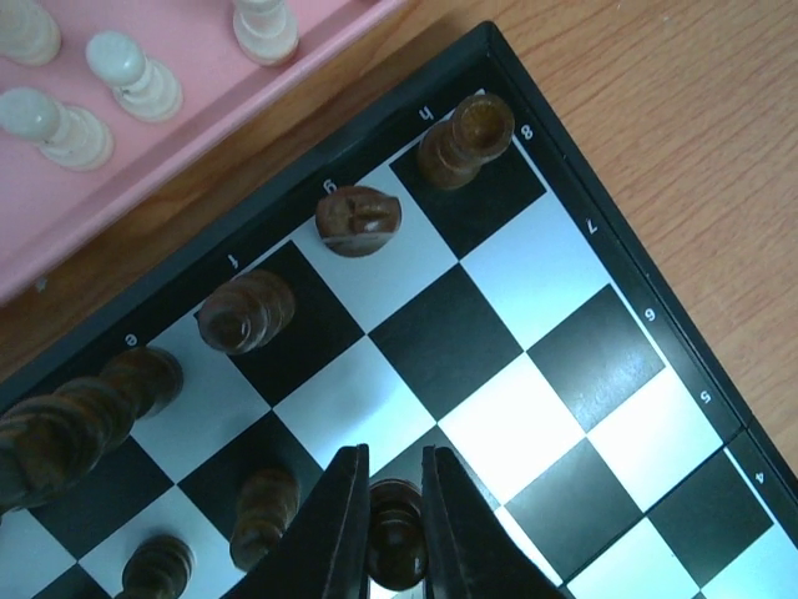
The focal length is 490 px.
<question>Hey, how wide's the dark pawn located at column 464, row 142, in cm? No need to be exact. Leave out the unit.</question>
<answer>1</answer>
<question>How far does the camera sit from the board located at column 514, row 333, in cm? No need to be exact. Leave out the unit.</question>
<answer>13</answer>
<question>Nearer to camera: the dark pawn located at column 464, row 142, or the pink tray located at column 54, row 209?</question>
<answer>dark pawn</answer>
<question>The pink tray located at column 54, row 209 to the dark pawn located at column 464, row 142, how far, in cm? No need to be exact. Leave out the unit.</question>
<answer>11</answer>
